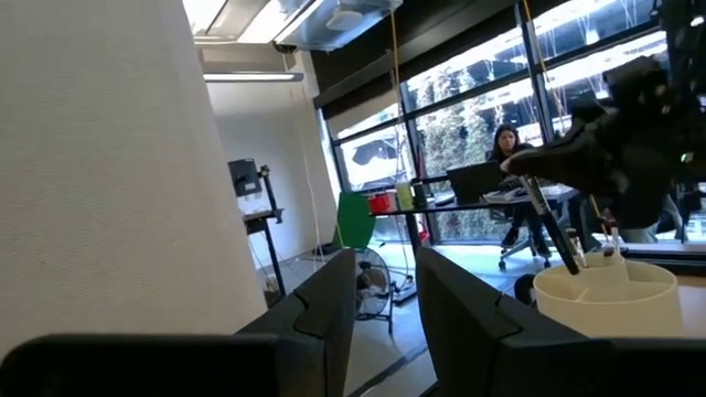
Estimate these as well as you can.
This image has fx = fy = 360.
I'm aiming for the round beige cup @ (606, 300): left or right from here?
It's right for the round beige cup @ (606, 300).
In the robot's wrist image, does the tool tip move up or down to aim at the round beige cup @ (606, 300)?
Move the hand down.
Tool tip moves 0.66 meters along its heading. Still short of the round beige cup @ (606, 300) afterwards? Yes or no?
No
